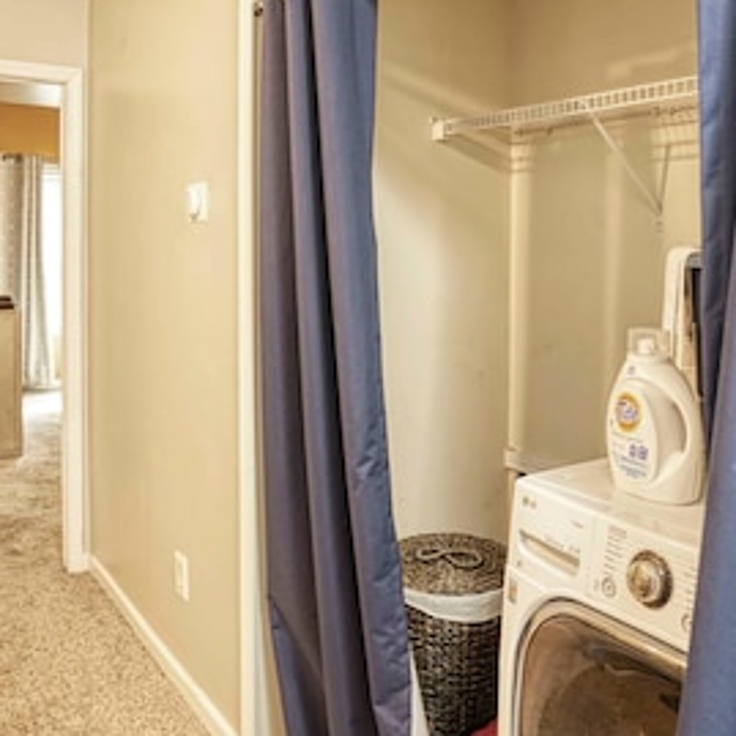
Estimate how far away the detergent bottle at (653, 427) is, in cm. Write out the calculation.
Opposite edges: (657, 329), (656, 503)
Physical size ≈ 28.5 cm
Size in the image = sqrt((657 - 656)^2 + (503 - 329)^2) = 174 px
Focal length ≈ 820 px
Distance from the camera = focal length * physical size / size in the image = 820 * 28.5 / 174 = 134.3 cm
